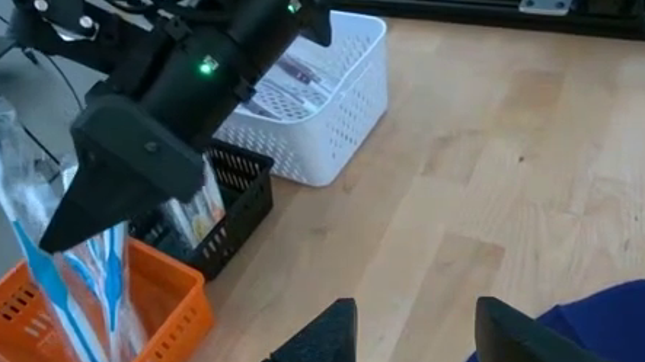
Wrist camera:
Input: What move in the plane perpendicular to the gripper's axis makes the tool tip face the orange bin at x=168, y=355 head-on?
(A) left by 0.146 m, down by 0.131 m
(B) left by 0.146 m, up by 0.131 m
(C) right by 0.146 m, down by 0.131 m
(D) right by 0.146 m, up by 0.131 m
Output: A
Input: fingertips—the handle at x=45, y=271 distance?
(A) 0.305 m
(B) 0.433 m
Output: A
Input: How far should I advance the hand so its fingertips are level with the orange bin at x=168, y=355?
(A) 0.172 m
(B) 0.358 m
(C) 0.517 m
(D) 0.248 m
Output: A
